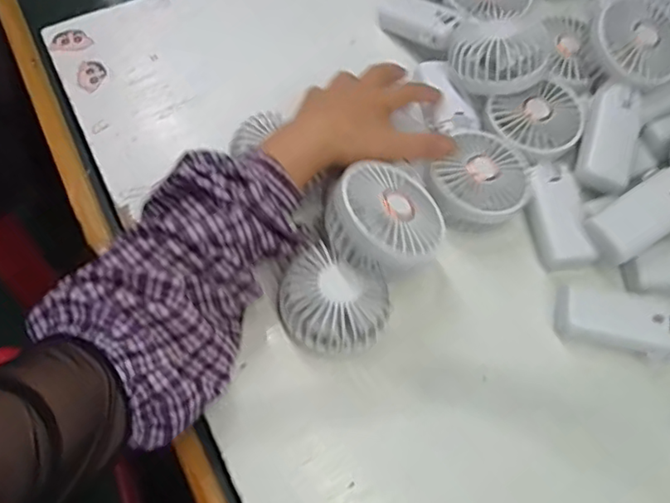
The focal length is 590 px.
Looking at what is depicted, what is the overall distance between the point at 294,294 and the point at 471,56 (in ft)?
0.888

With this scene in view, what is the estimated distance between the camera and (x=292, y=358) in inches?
18.03

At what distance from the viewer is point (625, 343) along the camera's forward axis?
1.518 ft

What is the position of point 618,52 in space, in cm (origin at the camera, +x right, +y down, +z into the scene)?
(25.5, -17.9, 53.6)

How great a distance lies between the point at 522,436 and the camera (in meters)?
0.443

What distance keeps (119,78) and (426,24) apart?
0.998 feet

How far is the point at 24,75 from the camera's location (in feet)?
1.994

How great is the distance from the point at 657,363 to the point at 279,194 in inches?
12.56

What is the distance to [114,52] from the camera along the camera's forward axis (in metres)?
0.586

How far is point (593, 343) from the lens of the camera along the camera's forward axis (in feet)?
1.537

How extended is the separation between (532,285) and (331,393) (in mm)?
194

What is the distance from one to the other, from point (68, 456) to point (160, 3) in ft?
1.613

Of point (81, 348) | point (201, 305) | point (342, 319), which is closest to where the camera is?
point (81, 348)

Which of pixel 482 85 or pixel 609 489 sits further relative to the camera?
pixel 482 85

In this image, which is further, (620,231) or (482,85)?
(482,85)

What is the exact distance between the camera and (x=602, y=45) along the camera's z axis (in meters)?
0.539

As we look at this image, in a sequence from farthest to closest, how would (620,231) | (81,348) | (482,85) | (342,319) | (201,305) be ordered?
(482,85) → (620,231) → (342,319) → (201,305) → (81,348)

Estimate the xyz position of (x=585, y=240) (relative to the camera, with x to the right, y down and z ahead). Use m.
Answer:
(0.211, -0.010, 0.502)

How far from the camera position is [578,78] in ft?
1.851

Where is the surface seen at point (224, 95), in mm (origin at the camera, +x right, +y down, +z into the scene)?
(-108, -152, 575)

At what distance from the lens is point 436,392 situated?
45.7 cm

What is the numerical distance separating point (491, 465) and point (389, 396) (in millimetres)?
87

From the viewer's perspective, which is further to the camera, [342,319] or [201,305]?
[342,319]
